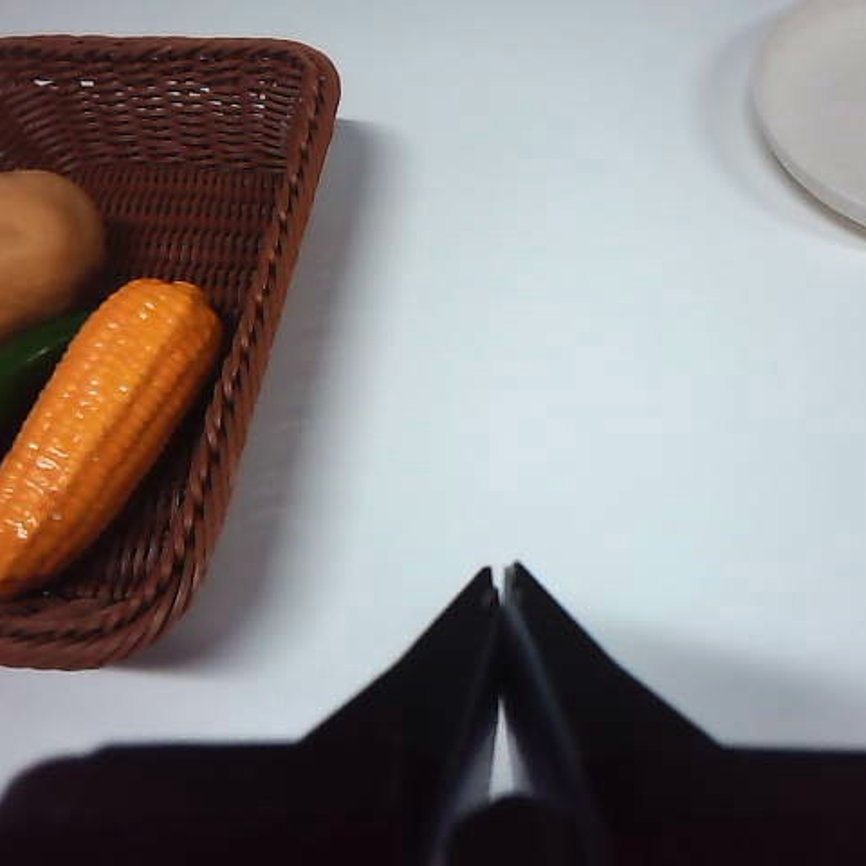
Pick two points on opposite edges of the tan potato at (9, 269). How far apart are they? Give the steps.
Actual size: about 6.8 cm
Edge pixels: (9, 172), (9, 334)
Size in pixels = 334 - 172 = 162 px
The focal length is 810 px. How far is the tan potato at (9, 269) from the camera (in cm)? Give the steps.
Depth = focal length * actual size / size in pixels = 810 * 6.8 / 162 = 34.0 cm
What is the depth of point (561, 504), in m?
0.331
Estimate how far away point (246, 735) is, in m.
0.292
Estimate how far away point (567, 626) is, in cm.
10.7
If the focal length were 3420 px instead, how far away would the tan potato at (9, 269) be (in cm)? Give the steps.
Depth = focal length * actual size / size in pixels = 3420 * 6.8 / 162 = 143.6 cm
